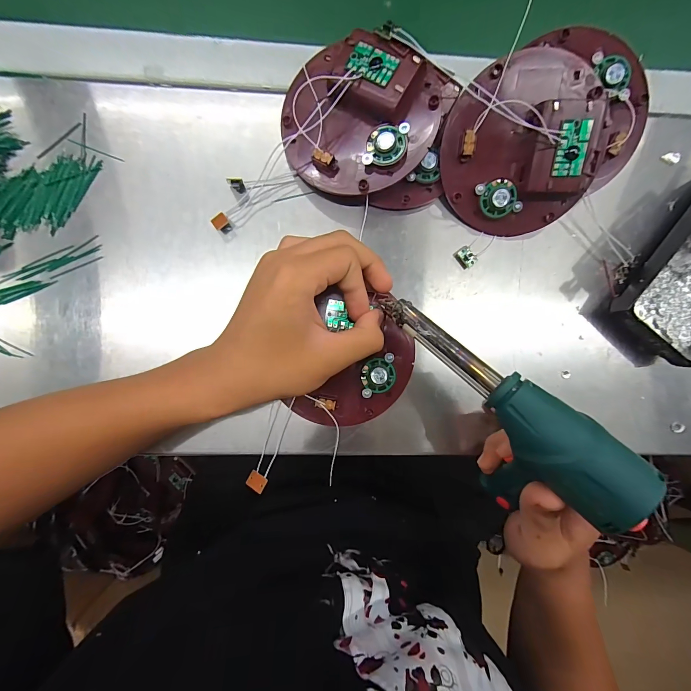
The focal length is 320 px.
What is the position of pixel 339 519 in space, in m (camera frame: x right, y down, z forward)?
(-0.006, 0.190, 0.351)

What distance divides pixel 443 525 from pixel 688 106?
539 millimetres

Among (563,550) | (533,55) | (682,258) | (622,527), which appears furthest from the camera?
(682,258)

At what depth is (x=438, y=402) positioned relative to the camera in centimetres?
34.7

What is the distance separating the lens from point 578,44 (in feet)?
0.802

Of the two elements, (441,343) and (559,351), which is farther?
(559,351)

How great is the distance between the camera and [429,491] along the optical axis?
0.362 m

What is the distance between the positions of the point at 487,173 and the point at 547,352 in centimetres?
15.7

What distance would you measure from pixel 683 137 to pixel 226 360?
0.481m

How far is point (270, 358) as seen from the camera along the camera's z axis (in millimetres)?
195

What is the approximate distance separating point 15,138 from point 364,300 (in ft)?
0.989

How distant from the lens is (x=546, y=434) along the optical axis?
17.1 centimetres

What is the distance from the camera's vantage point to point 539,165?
24.2cm

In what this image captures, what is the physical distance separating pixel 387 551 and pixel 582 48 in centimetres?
47.5

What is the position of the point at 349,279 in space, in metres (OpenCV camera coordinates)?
(0.003, -0.044, 0.216)

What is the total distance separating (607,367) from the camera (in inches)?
11.16

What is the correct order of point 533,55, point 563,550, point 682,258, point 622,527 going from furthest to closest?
point 682,258 → point 533,55 → point 563,550 → point 622,527

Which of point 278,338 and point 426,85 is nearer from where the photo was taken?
point 278,338

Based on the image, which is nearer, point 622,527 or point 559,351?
point 622,527

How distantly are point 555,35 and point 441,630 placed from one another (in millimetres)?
443

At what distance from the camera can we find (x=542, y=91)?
23.7cm

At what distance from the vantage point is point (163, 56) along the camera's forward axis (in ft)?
0.848

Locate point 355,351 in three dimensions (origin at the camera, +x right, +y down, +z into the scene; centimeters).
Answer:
(0.7, 0.4, 21.7)
